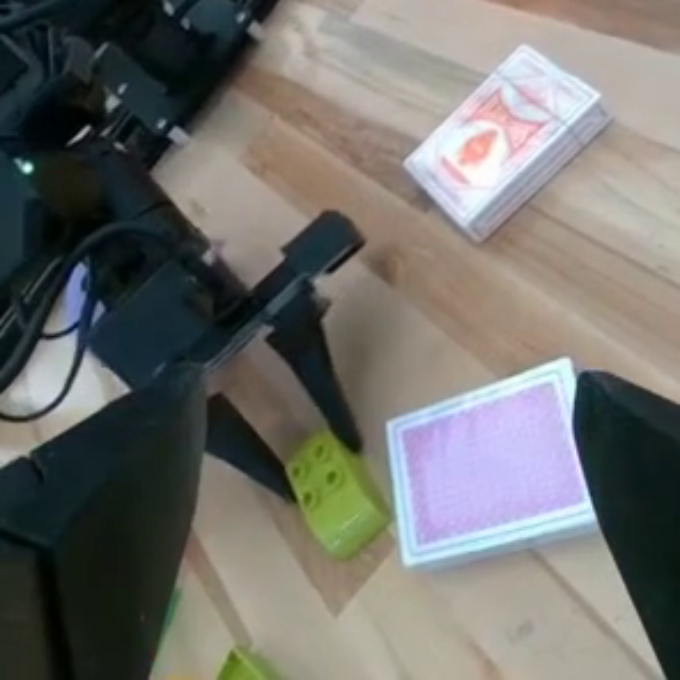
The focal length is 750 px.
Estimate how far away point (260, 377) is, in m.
0.444
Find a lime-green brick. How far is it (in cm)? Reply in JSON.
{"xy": [345, 508], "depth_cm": 34.9}
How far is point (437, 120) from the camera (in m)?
0.446
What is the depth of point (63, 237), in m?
0.326
